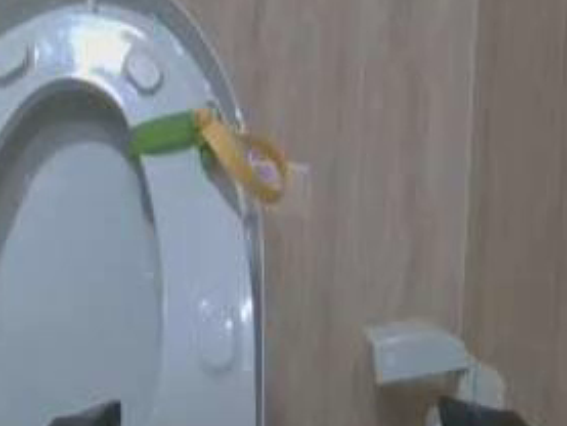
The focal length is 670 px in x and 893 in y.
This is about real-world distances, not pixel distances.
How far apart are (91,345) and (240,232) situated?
16.4 centimetres

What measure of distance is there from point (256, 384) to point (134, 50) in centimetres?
26.8

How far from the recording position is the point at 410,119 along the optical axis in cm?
91.5

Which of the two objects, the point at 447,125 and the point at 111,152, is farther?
the point at 447,125

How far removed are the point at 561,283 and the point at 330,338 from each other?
0.30 m

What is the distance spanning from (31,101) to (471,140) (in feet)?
1.91

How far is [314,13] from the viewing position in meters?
0.92

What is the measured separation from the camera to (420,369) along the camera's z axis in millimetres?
771

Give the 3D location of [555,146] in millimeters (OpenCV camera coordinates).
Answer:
(297, -54, 737)

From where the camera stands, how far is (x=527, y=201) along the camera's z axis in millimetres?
803

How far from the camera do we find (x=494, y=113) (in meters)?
0.91

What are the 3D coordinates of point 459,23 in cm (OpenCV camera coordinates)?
(24.2, -19.6, 93.1)

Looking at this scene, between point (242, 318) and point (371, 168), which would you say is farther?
point (371, 168)

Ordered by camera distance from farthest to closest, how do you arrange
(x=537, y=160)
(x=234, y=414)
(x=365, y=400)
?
(x=365, y=400), (x=537, y=160), (x=234, y=414)

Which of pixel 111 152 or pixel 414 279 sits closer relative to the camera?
pixel 111 152

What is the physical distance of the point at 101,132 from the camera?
638 mm

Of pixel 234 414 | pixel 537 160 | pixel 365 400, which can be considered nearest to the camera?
pixel 234 414

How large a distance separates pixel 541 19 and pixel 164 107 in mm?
466

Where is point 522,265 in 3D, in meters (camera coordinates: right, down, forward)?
(0.282, 0.047, 0.795)

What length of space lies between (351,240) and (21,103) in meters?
0.45

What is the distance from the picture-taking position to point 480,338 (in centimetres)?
86.8

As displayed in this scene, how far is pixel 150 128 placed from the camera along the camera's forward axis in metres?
0.60

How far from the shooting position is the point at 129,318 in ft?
1.99
